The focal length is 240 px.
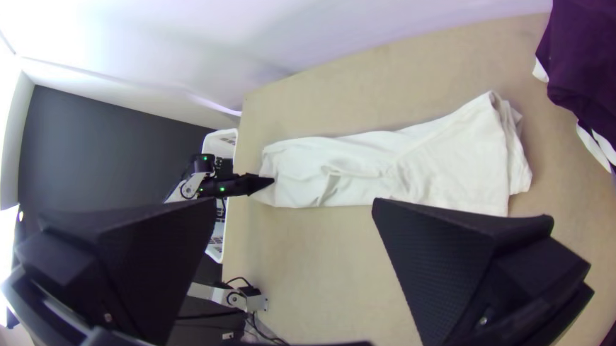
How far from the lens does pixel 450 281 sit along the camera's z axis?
0.057m

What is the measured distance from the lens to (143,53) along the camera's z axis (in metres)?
0.652

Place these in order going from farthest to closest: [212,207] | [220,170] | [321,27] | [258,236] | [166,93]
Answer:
[166,93]
[258,236]
[220,170]
[321,27]
[212,207]

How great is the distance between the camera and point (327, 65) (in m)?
0.571

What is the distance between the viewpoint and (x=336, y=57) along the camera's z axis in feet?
2.222

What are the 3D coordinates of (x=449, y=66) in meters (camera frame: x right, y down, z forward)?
(0.251, -0.177, 0.342)

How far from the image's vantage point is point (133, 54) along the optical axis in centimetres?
65.0

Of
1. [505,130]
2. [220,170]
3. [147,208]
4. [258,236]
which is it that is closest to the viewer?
[147,208]

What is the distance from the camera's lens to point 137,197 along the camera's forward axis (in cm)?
139.9

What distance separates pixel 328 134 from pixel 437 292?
50.0 centimetres

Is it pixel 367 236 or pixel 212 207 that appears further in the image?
pixel 367 236

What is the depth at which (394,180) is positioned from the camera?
41.3 cm

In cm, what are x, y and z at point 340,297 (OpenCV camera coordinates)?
(6.9, 26.6, 46.5)

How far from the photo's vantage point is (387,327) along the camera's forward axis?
37.4cm

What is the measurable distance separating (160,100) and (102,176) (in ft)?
2.371

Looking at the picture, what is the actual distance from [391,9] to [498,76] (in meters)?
0.282

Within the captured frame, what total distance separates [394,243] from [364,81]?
1.496ft

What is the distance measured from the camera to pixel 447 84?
0.346 meters

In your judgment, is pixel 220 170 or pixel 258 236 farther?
pixel 258 236

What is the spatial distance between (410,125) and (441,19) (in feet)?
0.924

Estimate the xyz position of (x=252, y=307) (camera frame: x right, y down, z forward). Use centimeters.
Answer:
(-15.6, 40.0, 62.3)

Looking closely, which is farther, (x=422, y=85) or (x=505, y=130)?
(x=422, y=85)

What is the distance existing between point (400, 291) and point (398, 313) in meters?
0.045
